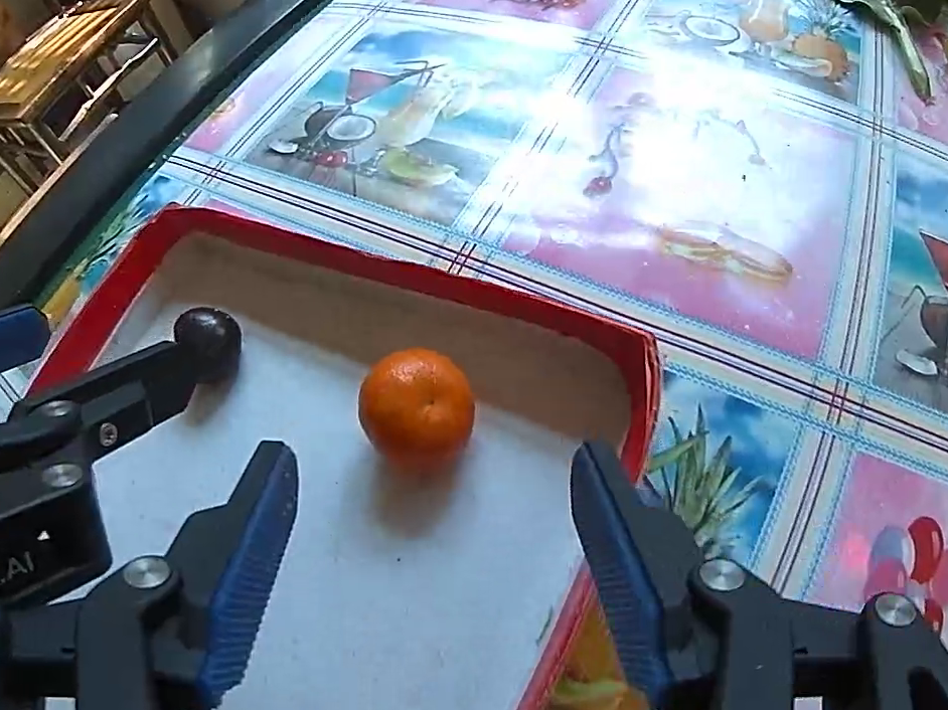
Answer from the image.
[INFO] width (the orange at [418, 411]): 3 centimeters.
